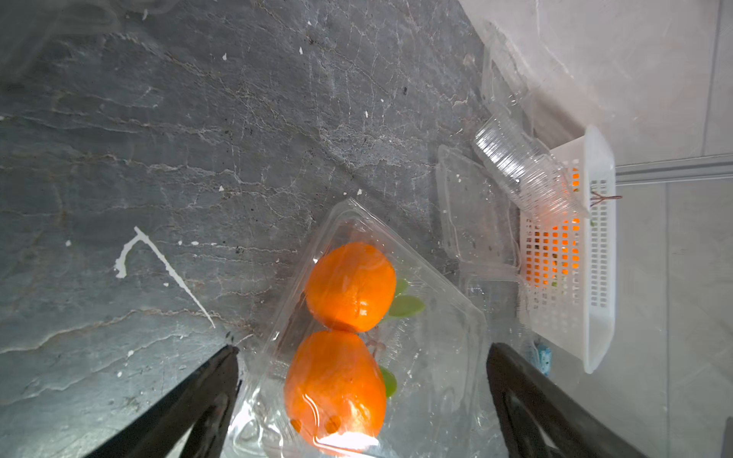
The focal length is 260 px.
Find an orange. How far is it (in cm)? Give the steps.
Pixel: (350, 286)
Opposite edges: (312, 269), (391, 303)
Size in the image = √((391 − 312)² + (303 − 269)²) = 86 px
True size ≈ 5.6 cm
Distance from the camera = focal length × true size / size in the image = 260 × 5.6 / 86 = 16.9 cm
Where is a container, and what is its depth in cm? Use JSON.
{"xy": [437, 336], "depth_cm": 30.9}
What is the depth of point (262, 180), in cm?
17.9
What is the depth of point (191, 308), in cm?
15.3
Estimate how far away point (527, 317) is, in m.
0.446
